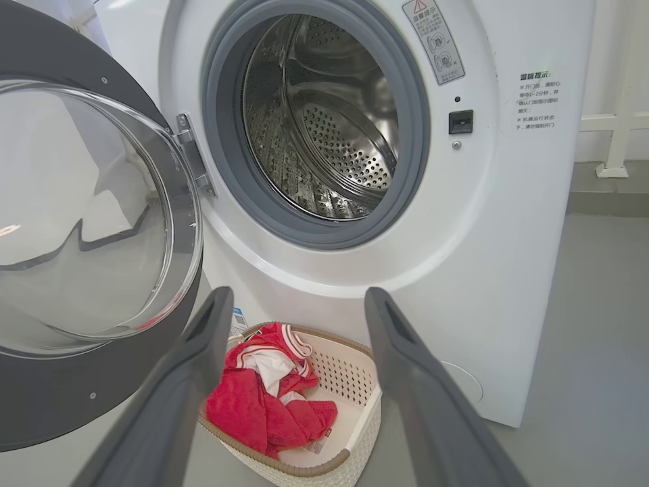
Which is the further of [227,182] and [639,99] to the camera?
[639,99]

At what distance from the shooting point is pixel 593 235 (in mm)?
877

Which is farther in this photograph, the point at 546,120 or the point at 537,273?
the point at 537,273

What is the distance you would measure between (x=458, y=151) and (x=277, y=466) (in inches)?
15.41

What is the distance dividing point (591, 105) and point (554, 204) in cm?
81.1

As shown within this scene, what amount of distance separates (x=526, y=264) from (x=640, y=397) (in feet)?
1.181

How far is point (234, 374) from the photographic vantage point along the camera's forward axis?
510mm

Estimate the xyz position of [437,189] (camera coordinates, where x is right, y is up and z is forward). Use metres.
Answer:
(0.121, 0.059, 0.376)

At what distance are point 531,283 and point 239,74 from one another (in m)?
0.440

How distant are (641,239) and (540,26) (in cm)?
82.1

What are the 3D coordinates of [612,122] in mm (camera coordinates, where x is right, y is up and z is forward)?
(718, 302, 880)

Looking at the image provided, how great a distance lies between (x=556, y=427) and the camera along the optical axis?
49.2cm

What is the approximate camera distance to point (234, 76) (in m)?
0.446

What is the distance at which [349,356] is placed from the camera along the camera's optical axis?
53.0 centimetres

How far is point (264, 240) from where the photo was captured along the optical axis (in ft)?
1.767

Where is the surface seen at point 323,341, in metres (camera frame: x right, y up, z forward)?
(-0.003, -0.163, 0.554)

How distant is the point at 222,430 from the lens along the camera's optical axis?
46.1cm

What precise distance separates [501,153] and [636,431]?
449 millimetres

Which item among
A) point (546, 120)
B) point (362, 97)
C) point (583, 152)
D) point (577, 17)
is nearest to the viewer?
point (577, 17)

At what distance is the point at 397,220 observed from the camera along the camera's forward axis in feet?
1.385

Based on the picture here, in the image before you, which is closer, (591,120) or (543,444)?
(543,444)

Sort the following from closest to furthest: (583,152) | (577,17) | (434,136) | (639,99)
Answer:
(577,17)
(434,136)
(639,99)
(583,152)

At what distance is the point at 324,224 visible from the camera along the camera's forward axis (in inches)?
20.10
